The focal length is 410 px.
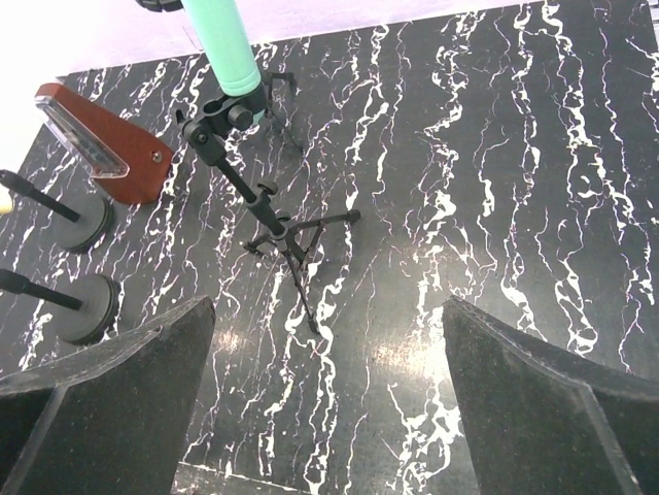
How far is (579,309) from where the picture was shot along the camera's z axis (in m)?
0.42

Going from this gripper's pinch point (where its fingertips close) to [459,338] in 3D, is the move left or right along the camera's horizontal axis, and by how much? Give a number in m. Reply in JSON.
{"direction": "right", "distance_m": 0.043}

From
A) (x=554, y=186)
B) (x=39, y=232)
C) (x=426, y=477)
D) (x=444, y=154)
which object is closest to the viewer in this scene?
(x=426, y=477)

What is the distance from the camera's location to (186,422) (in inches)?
4.93

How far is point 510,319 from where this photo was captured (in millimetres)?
439

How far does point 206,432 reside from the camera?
48.6 cm

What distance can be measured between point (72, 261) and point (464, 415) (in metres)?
0.72

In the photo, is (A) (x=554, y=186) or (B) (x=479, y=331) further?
(A) (x=554, y=186)

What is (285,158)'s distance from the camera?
625 mm

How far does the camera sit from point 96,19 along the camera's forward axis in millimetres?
770

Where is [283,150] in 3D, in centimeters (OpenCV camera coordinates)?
(-7.3, -15.9, 63.3)

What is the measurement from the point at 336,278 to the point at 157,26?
62.8cm

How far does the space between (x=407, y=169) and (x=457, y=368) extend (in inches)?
17.86

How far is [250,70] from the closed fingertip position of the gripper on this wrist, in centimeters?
22.2

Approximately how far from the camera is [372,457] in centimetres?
42.3

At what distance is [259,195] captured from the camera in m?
0.39

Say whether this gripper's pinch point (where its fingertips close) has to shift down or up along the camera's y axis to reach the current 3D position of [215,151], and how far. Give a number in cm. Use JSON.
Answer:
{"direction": "up", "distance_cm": 9.9}

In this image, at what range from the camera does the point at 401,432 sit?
1.395 ft

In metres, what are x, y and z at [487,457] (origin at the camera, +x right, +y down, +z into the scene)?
(0.042, 0.055, 0.106)

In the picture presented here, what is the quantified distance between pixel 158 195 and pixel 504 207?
533mm

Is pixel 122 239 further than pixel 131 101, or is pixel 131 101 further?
pixel 131 101

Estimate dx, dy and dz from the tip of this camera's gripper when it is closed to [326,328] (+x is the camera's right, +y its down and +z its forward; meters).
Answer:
(-0.002, 0.074, 0.346)

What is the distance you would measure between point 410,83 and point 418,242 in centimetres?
26.9

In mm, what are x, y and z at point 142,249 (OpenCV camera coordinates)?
(-296, -4, 634)

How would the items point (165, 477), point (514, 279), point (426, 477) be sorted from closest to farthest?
1. point (165, 477)
2. point (426, 477)
3. point (514, 279)

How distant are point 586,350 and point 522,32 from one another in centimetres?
46.4

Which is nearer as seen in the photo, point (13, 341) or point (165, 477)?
point (165, 477)
